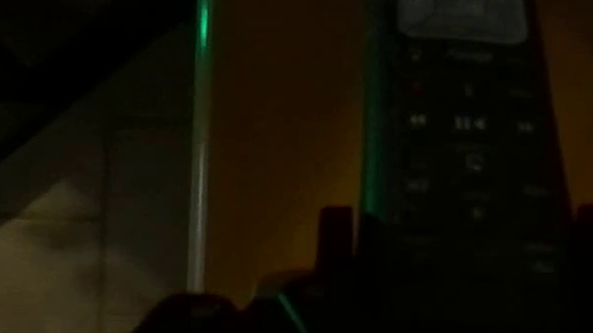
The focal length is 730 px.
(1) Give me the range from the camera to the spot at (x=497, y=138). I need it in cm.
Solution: 16.1 centimeters
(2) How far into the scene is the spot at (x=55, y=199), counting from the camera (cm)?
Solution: 120.3 centimeters
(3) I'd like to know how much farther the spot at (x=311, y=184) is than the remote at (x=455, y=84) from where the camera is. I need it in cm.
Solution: 15.3 centimeters
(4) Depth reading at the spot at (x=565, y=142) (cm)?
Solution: 33.2 centimeters
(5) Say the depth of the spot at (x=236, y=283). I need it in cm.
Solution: 32.2 centimeters
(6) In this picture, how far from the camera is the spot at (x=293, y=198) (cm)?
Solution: 32.1 centimeters
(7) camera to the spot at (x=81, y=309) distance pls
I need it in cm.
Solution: 122.2 centimeters
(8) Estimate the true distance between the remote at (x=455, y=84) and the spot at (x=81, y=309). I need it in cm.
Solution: 115.2 centimeters
